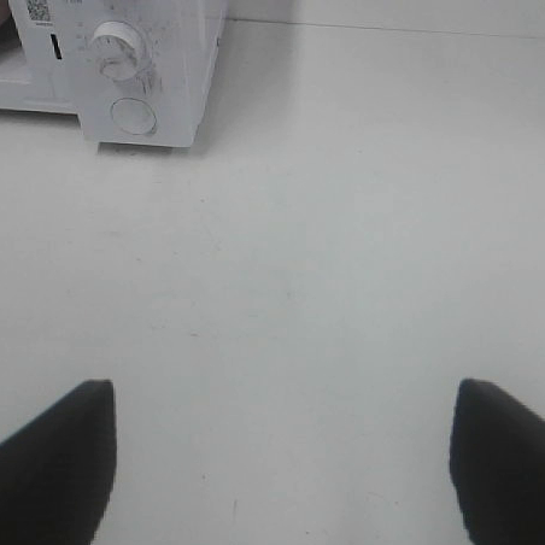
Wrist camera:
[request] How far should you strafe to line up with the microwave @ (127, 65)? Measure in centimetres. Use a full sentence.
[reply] I need to move sideways to line up with the microwave @ (127, 65), and the move is 10.8 centimetres to the left.
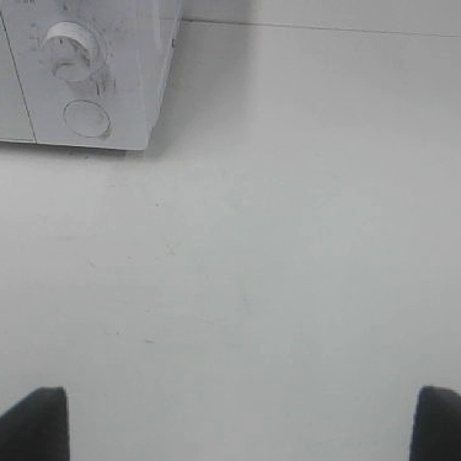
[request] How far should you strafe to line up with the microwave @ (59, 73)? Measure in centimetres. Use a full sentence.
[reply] I need to move sideways to line up with the microwave @ (59, 73), and the move is 12.4 centimetres to the left.
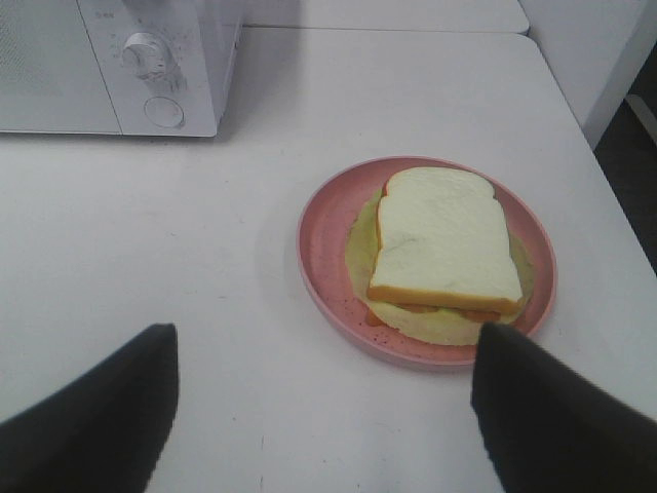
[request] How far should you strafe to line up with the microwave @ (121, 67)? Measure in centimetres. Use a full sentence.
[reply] I need to move sideways to line up with the microwave @ (121, 67), and the move is 17.4 centimetres to the left.
